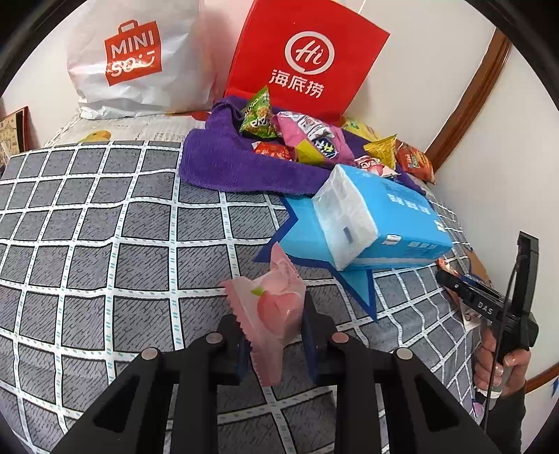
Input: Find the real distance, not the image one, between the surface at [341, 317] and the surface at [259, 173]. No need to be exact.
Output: 14 centimeters
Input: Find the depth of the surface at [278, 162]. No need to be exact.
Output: 18 centimeters
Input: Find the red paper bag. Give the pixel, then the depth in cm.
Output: [304, 59], 25 centimeters
